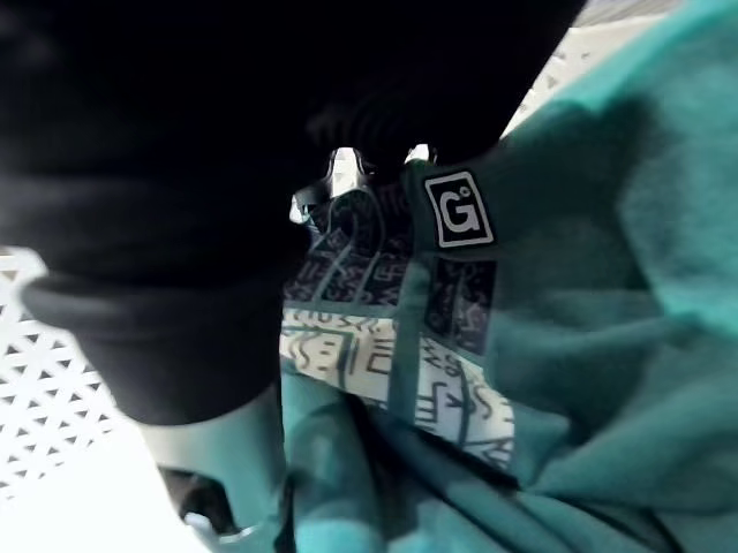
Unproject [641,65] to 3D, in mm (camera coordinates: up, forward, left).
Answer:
(69, 104, -87)

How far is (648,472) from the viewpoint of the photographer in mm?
84

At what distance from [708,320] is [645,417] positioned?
3.1cm

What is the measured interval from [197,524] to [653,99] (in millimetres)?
165

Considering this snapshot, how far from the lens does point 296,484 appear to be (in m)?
0.087

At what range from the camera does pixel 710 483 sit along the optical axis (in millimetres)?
80

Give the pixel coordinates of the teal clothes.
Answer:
[577,347]

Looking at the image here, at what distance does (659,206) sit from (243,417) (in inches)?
4.95

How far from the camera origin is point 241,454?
0.071 meters

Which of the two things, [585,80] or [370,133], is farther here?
[585,80]

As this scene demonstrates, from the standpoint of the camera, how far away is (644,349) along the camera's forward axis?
0.306ft

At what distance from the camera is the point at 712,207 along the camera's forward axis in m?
0.093

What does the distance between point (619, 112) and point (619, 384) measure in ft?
0.272

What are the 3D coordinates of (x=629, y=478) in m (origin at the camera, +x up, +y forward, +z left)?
(-0.046, 0.085, -0.067)

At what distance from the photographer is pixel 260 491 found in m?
0.076

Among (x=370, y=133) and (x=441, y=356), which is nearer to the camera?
(x=370, y=133)

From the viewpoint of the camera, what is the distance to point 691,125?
98mm
